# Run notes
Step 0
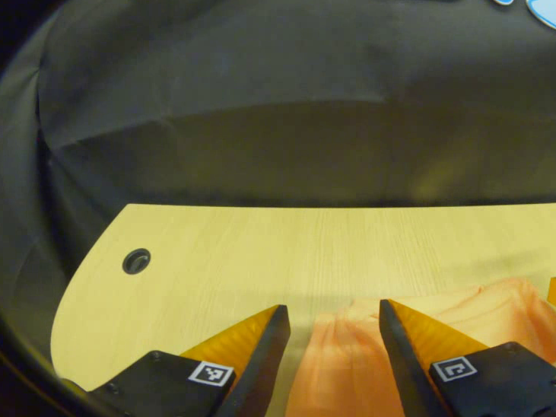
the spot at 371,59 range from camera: 8.7 inches
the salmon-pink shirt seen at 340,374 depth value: 6.5 inches
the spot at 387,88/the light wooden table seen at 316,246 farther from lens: the light wooden table seen at 316,246
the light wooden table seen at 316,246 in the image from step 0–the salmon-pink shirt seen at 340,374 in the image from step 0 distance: 7.6 inches
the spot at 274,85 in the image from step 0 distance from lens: 10.7 inches
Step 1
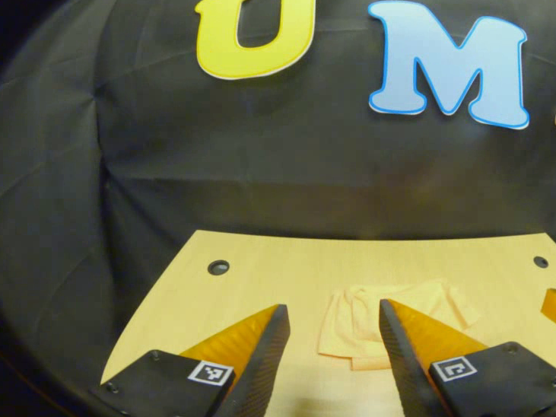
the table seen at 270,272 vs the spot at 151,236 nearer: the table seen at 270,272
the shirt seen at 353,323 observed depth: 15.6 inches
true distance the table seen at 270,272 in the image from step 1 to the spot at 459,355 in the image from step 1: 20.4 inches
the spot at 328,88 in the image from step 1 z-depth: 18.5 inches
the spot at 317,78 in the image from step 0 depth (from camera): 10.0 inches
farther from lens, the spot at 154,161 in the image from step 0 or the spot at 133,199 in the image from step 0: the spot at 133,199 in the image from step 0
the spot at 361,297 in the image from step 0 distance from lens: 9.6 inches
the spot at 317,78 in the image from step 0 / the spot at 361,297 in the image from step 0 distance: 11.8 inches
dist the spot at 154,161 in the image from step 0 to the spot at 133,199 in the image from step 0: 6.1 inches
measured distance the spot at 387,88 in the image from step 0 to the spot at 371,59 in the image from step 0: 1.8 inches
